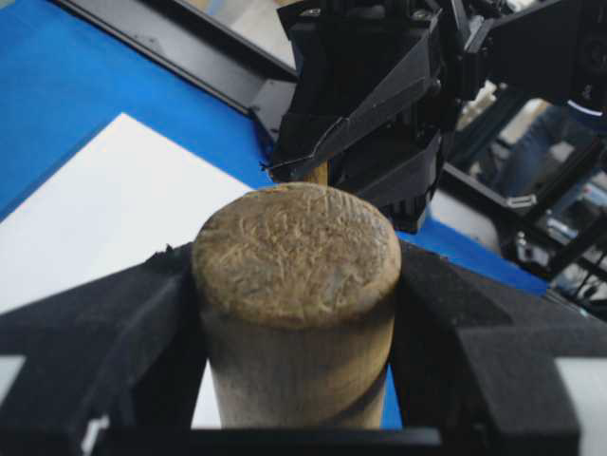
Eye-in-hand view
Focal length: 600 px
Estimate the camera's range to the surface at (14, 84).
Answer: 514 mm
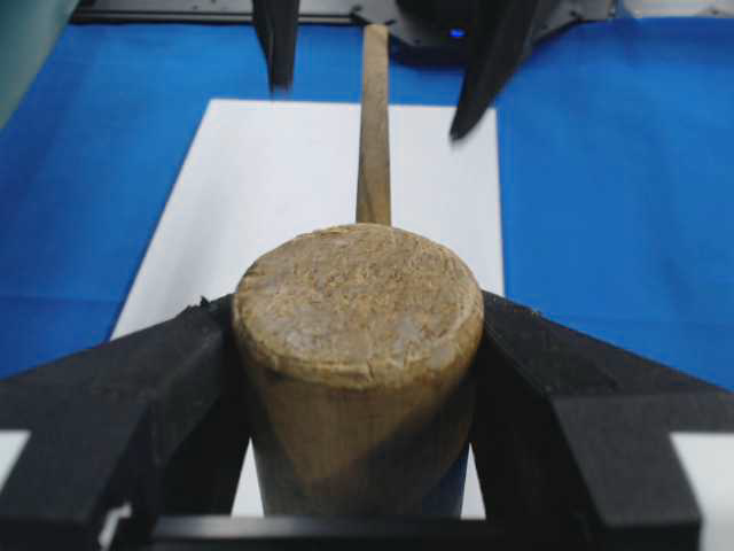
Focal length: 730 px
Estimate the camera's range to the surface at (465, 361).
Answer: 117 mm
